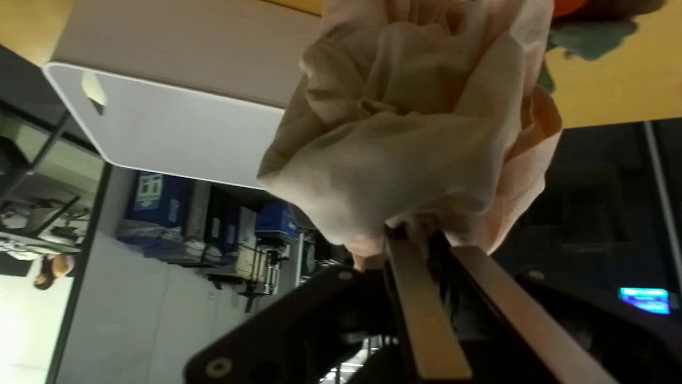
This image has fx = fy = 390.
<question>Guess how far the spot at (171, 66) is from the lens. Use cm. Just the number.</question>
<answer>42.0</answer>
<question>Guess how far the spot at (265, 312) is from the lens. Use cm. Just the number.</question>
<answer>10.0</answer>
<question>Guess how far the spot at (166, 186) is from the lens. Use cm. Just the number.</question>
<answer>269.0</answer>
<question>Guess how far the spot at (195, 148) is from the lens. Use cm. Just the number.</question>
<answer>65.9</answer>
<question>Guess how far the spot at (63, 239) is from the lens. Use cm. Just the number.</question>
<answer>315.0</answer>
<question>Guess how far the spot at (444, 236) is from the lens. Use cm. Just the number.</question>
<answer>15.0</answer>
